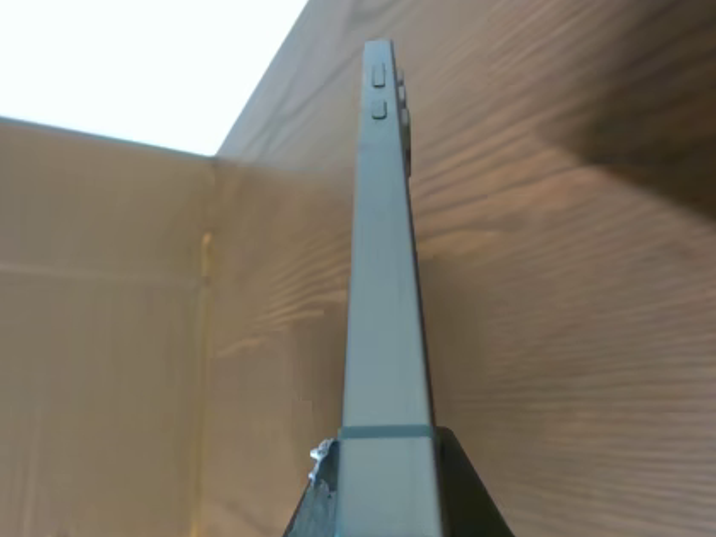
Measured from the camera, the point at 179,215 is 86 centimetres away.
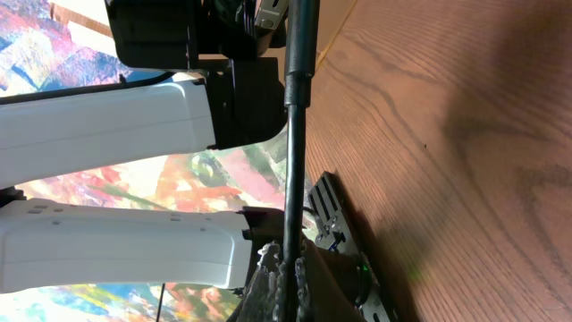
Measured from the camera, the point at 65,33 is 66 centimetres away.
